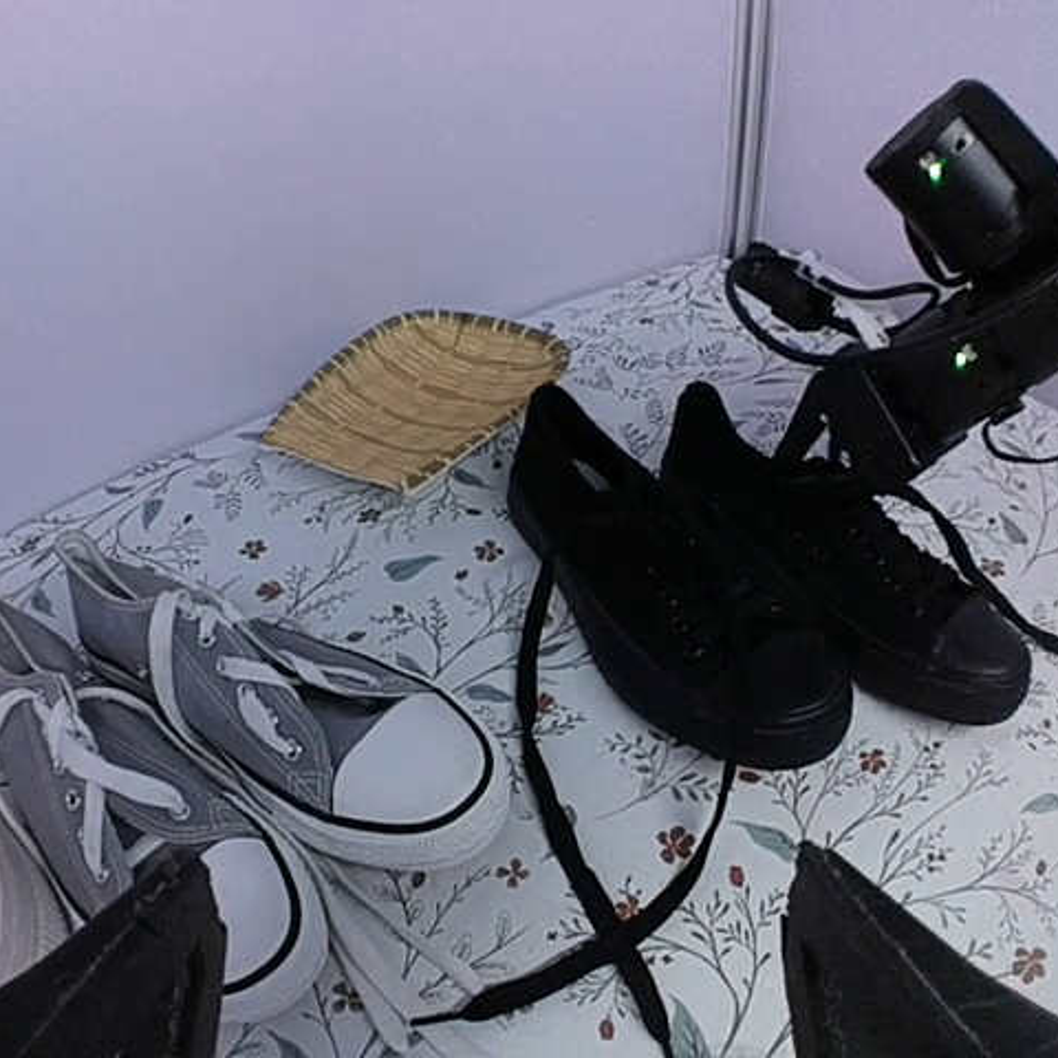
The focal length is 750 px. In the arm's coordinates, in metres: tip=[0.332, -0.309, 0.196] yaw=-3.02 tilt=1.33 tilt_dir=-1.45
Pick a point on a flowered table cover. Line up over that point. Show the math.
Flowered table cover: pixel (1048, 836)
Where the gripper would land: below the picture
Offset right in the picture ≈ 0.249 m
Offset up in the picture ≈ 0.070 m
Picture right, in the arm's axes = (cos(yaw), sin(yaw)) = (cos(-3.02), sin(-3.02)) = (-0.993, -0.121)
Picture up, in the arm's axes = (-sin(yaw), cos(yaw)) = (0.121, -0.993)
Move = offset right · picture right + offset up · picture up = 0.249 · (-0.993, -0.121) + 0.070 · (0.121, -0.993) = (-0.239, -0.100) m
Goal = tip + move = (0.332, -0.309) + (-0.239, -0.100) = (0.093, -0.409) m
Distance to move = √((-0.239)² + (-0.100)²) = 0.259 m
Lined up before the move (within 0.02 m)? 0.259 ≥ 0.02, so no
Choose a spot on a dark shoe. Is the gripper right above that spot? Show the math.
Dark shoe: pixel (699, 633)
Where the gripper would land: below the picture
Offset right in the picture ≈ 0.083 m
Offset up in the picture ≈ 0.175 m
Picture right, in the arm's axes = (cos(yaw), sin(yaw)) = (cos(-3.02), sin(-3.02)) = (-0.993, -0.121)
Picture up, in the arm's axes = (-sin(yaw), cos(yaw)) = (0.121, -0.993)
Move = offset right · picture right + offset up · picture up = 0.083 · (-0.993, -0.121) + 0.175 · (0.121, -0.993) = (-0.061, -0.184) m
Goal = tip + move = (0.332, -0.309) + (-0.061, -0.184) = (0.271, -0.493) m
Distance to move = √((-0.061)² + (-0.184)²) = 0.194 m
Lined up (within 0.02 m)? 0.194 ≥ 0.02, so no
